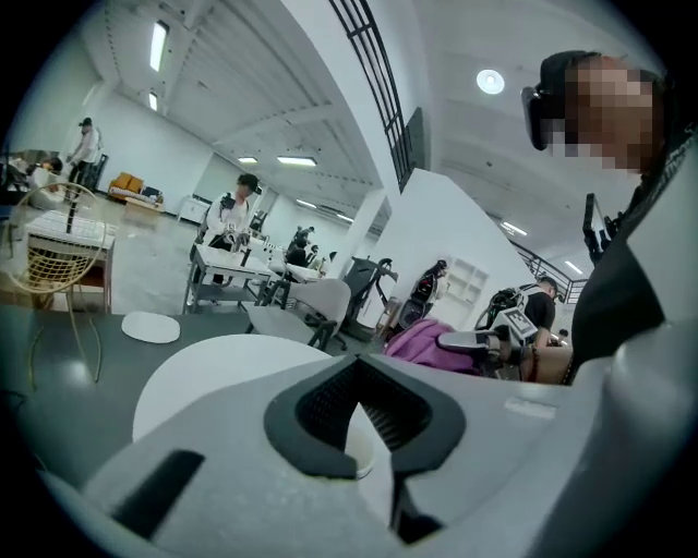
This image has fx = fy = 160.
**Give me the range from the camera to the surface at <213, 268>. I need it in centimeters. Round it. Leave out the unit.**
103

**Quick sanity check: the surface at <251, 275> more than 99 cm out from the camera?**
Yes

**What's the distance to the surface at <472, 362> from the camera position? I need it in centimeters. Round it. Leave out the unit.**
20

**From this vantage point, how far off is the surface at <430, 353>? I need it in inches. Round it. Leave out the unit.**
9

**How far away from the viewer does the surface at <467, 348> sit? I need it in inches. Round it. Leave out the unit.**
8

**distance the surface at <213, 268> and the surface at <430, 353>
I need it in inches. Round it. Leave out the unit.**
57

